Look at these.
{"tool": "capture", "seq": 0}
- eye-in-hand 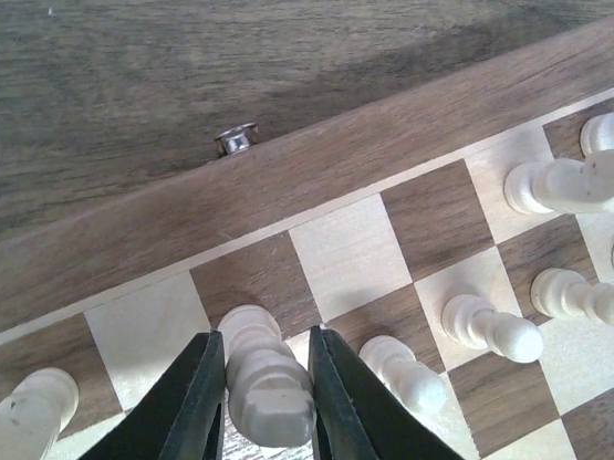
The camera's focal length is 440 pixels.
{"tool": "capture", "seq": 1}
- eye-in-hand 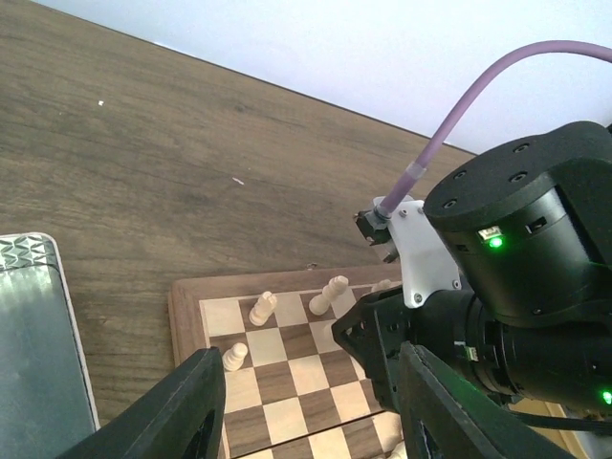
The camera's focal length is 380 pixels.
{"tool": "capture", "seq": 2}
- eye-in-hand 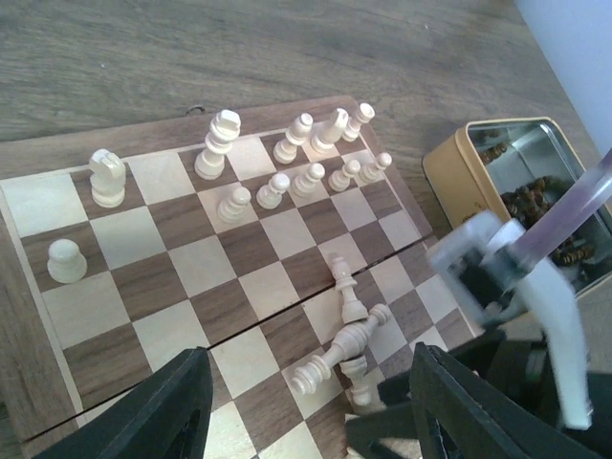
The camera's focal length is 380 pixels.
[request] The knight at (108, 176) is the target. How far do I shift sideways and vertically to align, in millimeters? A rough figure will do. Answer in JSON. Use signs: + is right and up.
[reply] {"right_mm": -99, "up_mm": 20}
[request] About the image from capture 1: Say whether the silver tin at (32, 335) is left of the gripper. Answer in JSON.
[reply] {"estimate": true}
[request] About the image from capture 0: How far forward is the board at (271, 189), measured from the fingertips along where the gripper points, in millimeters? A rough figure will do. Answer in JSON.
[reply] {"estimate_mm": 45}
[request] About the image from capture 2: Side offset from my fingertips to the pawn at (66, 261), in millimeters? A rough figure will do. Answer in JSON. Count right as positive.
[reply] {"right_mm": -109}
